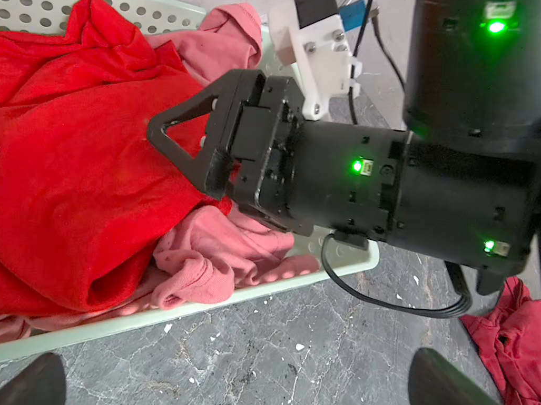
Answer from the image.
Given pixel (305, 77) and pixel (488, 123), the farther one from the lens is pixel (305, 77).
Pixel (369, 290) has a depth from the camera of 16.1 inches.
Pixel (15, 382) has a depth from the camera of 2.9 inches.
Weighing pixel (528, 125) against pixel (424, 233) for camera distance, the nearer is pixel (528, 125).
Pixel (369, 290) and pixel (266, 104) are 11.5 inches apart.
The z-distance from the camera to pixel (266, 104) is 6.9 inches.
